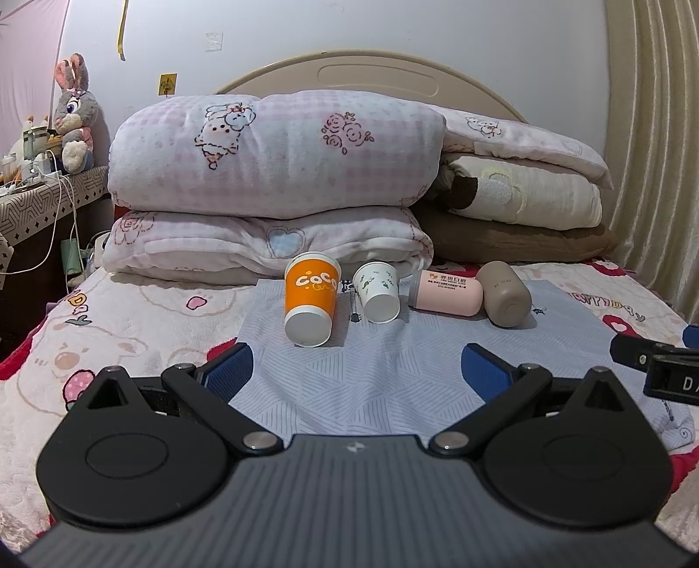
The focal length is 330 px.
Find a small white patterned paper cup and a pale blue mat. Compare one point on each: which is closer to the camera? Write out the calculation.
Small white patterned paper cup: at (378, 292), depth ≈ 44.9 cm
Pale blue mat: at (371, 372), depth ≈ 36.7 cm
Comparison: 36.7 < 44.9
Closer to the camera: pale blue mat
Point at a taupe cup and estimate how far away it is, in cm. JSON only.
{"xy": [505, 299], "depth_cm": 43.9}
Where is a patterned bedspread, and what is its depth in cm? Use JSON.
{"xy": [109, 332], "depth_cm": 38.7}
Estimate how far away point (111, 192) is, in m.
0.46
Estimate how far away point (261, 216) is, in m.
0.58
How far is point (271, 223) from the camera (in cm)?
57.2
